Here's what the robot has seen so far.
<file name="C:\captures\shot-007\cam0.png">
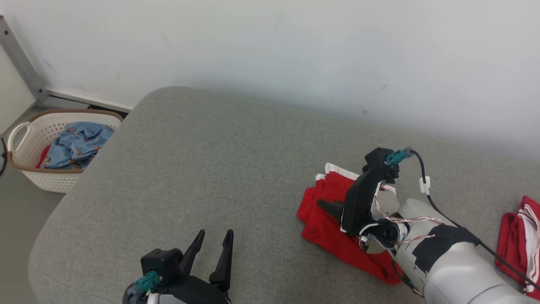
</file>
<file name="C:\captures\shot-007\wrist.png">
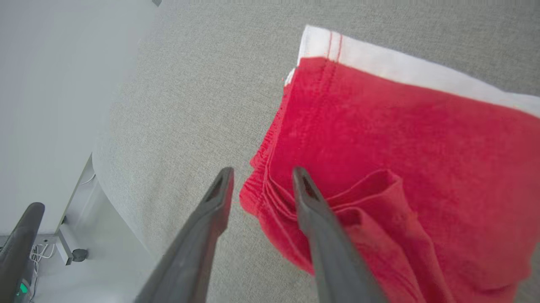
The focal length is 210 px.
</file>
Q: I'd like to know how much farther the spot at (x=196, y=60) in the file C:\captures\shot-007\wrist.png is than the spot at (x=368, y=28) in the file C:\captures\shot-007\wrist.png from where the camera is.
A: The additional distance from the camera to the spot at (x=196, y=60) in the file C:\captures\shot-007\wrist.png, beyond the spot at (x=368, y=28) in the file C:\captures\shot-007\wrist.png, is 97 millimeters.
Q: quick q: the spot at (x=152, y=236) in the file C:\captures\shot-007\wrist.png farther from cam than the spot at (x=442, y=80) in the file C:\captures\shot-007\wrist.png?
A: yep
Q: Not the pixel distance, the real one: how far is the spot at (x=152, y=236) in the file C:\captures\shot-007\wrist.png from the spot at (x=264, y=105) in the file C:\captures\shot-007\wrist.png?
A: The distance from the spot at (x=152, y=236) in the file C:\captures\shot-007\wrist.png to the spot at (x=264, y=105) in the file C:\captures\shot-007\wrist.png is 204 millimeters.
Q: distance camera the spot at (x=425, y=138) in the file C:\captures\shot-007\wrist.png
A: Relative to the camera, the spot at (x=425, y=138) in the file C:\captures\shot-007\wrist.png sits at a depth of 126 millimeters.
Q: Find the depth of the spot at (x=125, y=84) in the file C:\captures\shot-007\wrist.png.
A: The distance from the camera to the spot at (x=125, y=84) in the file C:\captures\shot-007\wrist.png is 364 millimeters.
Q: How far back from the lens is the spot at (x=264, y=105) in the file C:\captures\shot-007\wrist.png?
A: Along the camera's viewing axis, the spot at (x=264, y=105) in the file C:\captures\shot-007\wrist.png is 197 millimeters out.
